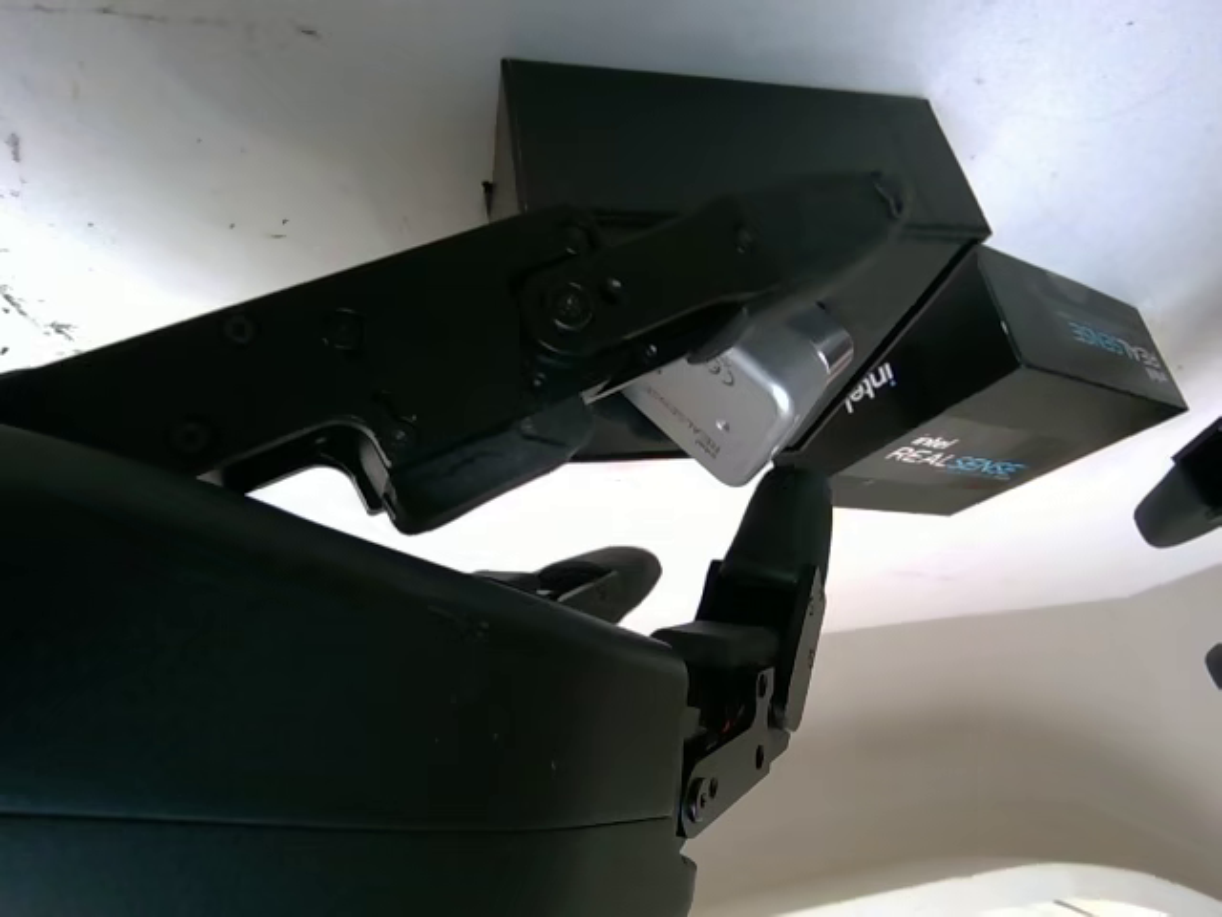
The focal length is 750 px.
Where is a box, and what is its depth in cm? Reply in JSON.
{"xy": [1024, 371], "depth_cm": 19.6}
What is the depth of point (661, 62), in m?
0.140
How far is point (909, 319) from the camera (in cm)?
16.3
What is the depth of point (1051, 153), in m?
0.180
